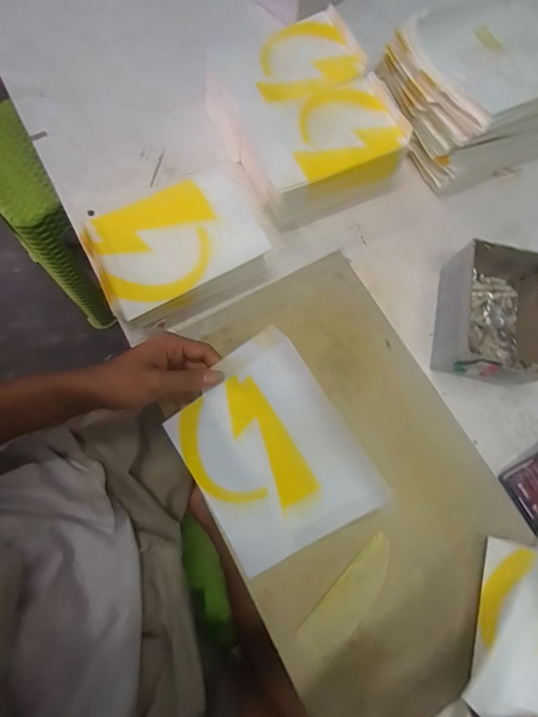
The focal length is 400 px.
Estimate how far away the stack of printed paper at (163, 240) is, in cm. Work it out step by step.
Opposite edges: (100, 286), (257, 213)
Actual size ≈ 20.4 cm
Size in pixels = √((257 − 100)² + (286 − 213)²) = 173 px
Depth = focal length × actual size / size in pixels = 400 × 20.4 / 173 = 47.2 cm
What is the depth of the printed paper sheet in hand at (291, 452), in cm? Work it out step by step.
Opposite edges: (221, 361), (327, 536)
Actual size ≈ 20.0 cm
Size in pixels = √((327 − 221)² + (536 − 361)²) = 205 px
Depth = focal length × actual size / size in pixels = 400 × 20.0 / 205 = 39.0 cm
